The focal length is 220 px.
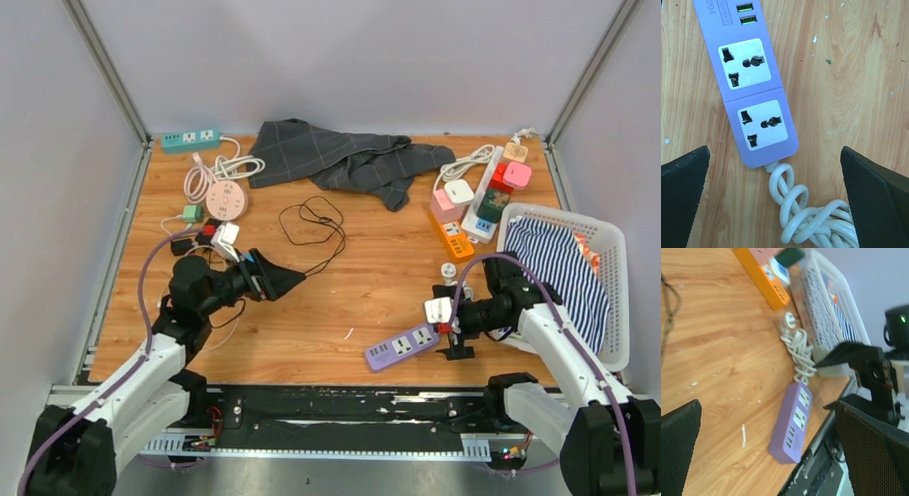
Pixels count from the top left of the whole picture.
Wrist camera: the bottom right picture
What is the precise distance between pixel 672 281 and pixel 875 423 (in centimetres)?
32.8

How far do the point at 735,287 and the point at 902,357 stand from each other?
0.33m

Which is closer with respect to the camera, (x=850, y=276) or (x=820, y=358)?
(x=820, y=358)

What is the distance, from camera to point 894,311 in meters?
0.39

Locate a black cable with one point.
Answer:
(670, 319)

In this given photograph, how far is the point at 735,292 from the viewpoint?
16.68 inches

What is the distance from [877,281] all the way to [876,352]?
0.47 metres

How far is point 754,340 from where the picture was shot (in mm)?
426

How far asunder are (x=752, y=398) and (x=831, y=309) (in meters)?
0.30

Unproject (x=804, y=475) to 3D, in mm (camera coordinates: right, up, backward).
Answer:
(37, -196, -420)

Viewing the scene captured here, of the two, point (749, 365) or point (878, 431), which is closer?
point (878, 431)

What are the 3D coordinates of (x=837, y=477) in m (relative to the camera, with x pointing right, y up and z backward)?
(0.117, -0.238, -0.507)

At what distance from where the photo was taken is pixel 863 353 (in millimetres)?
382

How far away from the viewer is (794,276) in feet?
2.10

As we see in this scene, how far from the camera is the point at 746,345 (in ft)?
1.31

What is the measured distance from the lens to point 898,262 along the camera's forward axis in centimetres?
69.2

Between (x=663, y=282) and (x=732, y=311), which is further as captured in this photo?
(x=732, y=311)

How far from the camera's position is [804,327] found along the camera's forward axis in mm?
602
